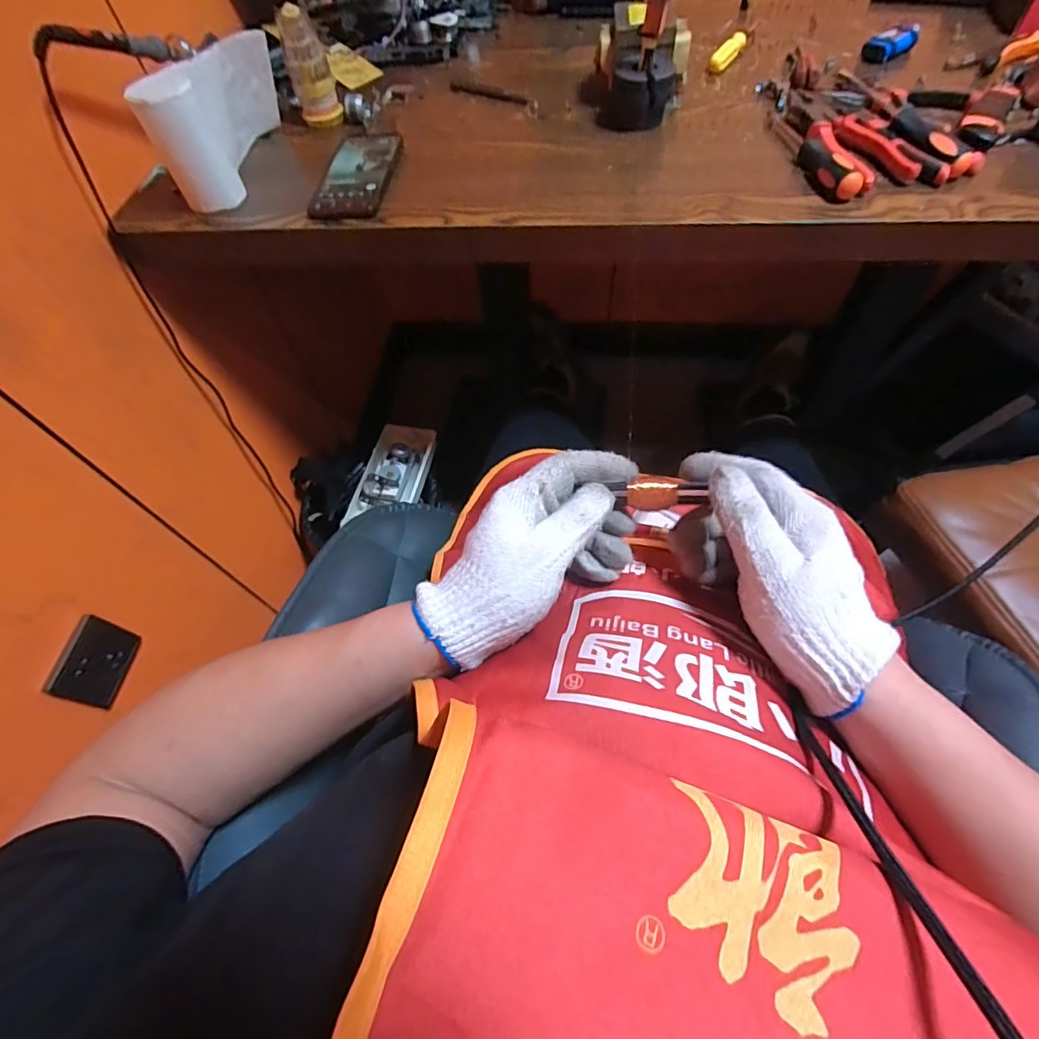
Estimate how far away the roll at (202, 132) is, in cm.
53.9
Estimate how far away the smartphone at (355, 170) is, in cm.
56.8
